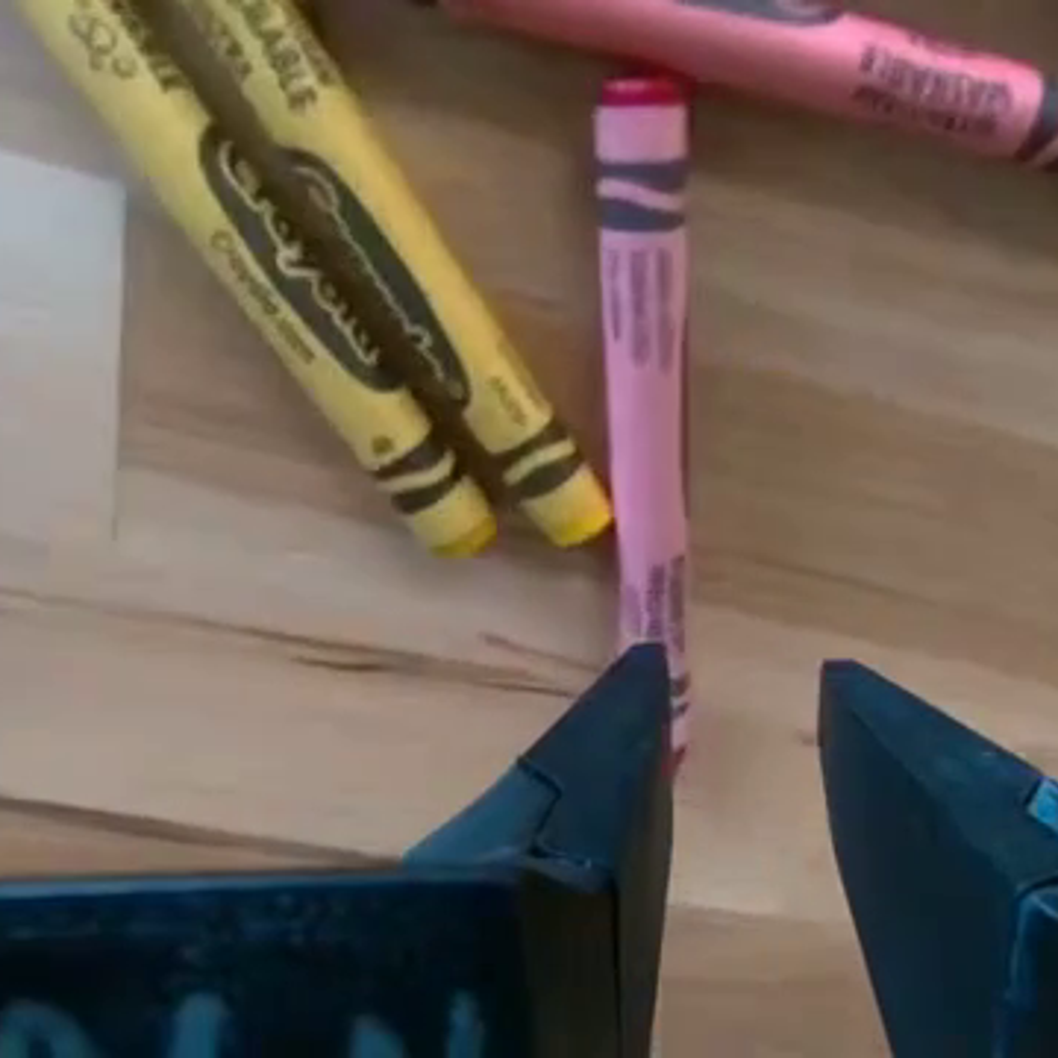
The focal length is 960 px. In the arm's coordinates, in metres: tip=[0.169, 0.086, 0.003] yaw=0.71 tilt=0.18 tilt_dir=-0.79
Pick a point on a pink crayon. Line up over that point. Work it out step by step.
Pink crayon: pixel (645, 383)
Going straight down, the gripper lands at: (755, 601)
Error right in the image ~ -0.014 m
Error up in the image ~ 0.032 m
Image right, in the arm's axes = (cos(yaw), sin(yaw)) = (cos(0.71), sin(0.71)) = (0.758, 0.652)
Image up, in the arm's axes = (-sin(yaw), cos(yaw)) = (-0.652, 0.758)
Move = error right * image right + error up * image up = -0.014 * (0.758, 0.652) + 0.032 * (-0.652, 0.758) = (-0.031, 0.015) m
Target = tip + move = (0.169, 0.086) + (-0.031, 0.015) = (0.138, 0.101) m
Distance to move = sqrt((-0.031)**2 + 0.015**2) = 0.034 m
Lined up already (within 0.02 m)? 0.034 >= 0.02, so no
